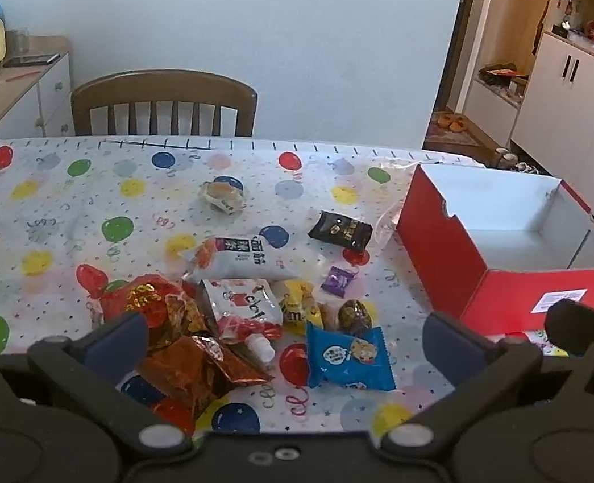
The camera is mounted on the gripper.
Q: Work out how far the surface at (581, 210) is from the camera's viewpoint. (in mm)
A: 537 mm
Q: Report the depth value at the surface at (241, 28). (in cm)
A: 118.5 cm
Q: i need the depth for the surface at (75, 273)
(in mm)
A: 420 mm
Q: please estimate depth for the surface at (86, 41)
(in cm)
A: 109.8 cm
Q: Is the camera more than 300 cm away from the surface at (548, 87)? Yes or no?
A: no
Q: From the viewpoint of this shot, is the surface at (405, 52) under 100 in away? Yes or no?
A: yes
